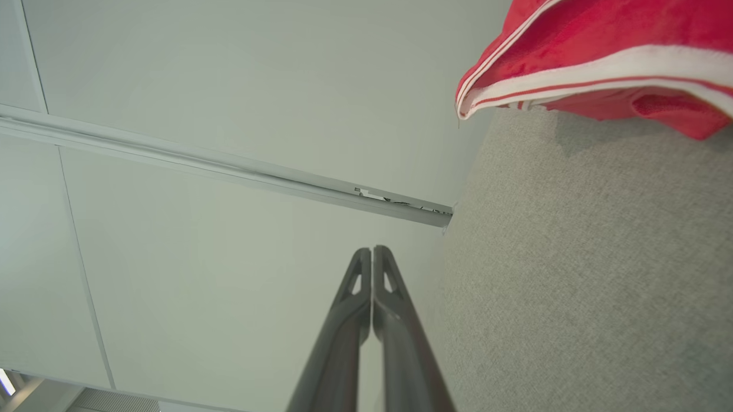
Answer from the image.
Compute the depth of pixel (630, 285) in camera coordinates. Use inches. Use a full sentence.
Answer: Pixel (630, 285) is at a depth of 5.8 in.
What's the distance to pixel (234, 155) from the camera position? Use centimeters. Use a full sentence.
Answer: In camera coordinates, pixel (234, 155) has a depth of 70.7 cm.
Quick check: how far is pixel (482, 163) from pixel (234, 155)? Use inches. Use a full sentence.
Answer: Between pixel (482, 163) and pixel (234, 155), the distance is 22.5 in.
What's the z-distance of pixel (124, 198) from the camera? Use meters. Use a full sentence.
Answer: The camera sees pixel (124, 198) at a depth of 0.742 m.
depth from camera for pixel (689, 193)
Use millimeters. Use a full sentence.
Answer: The range from the camera to pixel (689, 193) is 133 mm.
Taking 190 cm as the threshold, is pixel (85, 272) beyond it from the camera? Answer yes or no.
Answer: no
